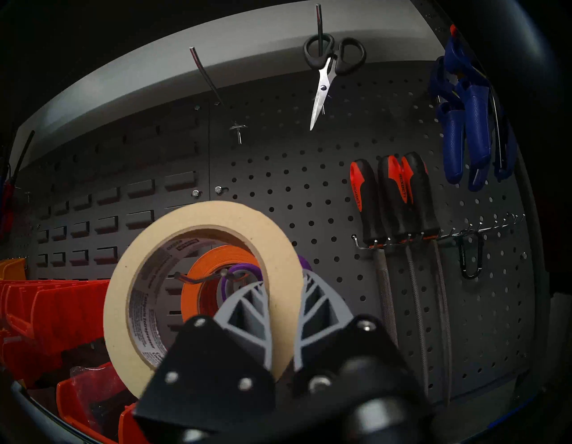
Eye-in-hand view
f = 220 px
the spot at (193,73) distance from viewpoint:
20 inches
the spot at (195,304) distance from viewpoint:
8 inches
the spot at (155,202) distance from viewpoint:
13 inches
